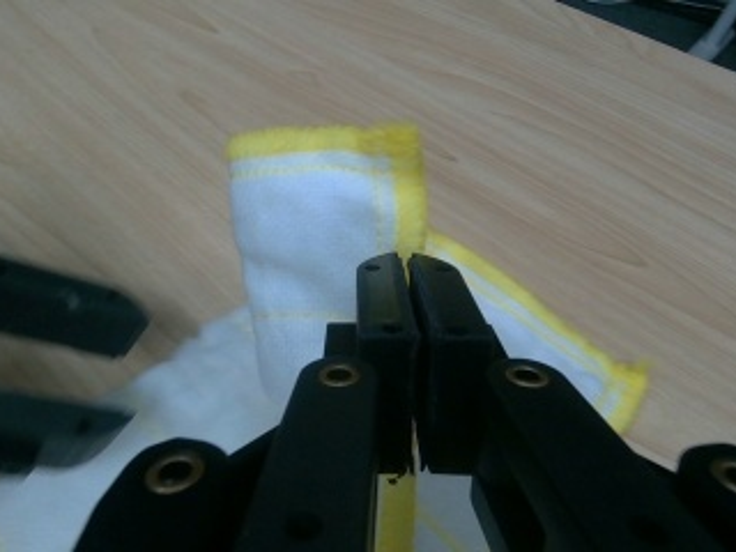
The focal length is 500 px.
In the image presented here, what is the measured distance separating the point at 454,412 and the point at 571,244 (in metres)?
0.17

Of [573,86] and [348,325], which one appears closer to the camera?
[348,325]

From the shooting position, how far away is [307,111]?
26.8cm

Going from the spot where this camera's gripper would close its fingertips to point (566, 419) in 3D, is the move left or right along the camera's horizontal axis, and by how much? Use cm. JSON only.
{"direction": "right", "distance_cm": 1.9}

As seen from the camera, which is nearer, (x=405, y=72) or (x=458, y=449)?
(x=458, y=449)

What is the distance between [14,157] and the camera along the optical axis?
0.771 ft

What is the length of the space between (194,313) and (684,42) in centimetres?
186.5

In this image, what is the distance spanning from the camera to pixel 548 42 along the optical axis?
32.4 centimetres

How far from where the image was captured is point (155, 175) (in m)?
0.23

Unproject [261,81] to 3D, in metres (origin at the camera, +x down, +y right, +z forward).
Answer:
(-0.111, -0.061, 0.282)

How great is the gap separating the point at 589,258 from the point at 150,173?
204 mm

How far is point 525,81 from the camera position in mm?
297

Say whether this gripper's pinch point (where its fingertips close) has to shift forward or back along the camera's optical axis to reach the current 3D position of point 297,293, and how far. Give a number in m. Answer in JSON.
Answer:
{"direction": "forward", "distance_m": 0.048}

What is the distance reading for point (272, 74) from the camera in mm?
287

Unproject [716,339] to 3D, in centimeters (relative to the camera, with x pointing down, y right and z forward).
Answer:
(2.5, 13.7, 20.0)

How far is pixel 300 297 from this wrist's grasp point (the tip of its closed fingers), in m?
0.06

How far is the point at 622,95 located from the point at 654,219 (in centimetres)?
9.9

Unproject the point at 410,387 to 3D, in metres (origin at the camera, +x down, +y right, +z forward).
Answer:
(0.018, 0.007, 0.079)

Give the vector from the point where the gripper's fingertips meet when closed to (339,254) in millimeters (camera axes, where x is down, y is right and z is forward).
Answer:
(-13, -14, 41)

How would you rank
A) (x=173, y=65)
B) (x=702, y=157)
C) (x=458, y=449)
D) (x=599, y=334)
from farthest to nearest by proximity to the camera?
(x=173, y=65) > (x=702, y=157) > (x=599, y=334) > (x=458, y=449)

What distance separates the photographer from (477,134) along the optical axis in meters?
0.27

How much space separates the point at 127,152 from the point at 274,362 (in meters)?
0.15

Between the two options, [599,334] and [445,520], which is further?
[599,334]

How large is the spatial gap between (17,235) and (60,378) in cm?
7.6

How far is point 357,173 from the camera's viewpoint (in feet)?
0.48

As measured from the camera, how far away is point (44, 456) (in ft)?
0.36

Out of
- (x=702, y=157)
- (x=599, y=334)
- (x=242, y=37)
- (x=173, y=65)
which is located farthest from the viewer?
(x=242, y=37)
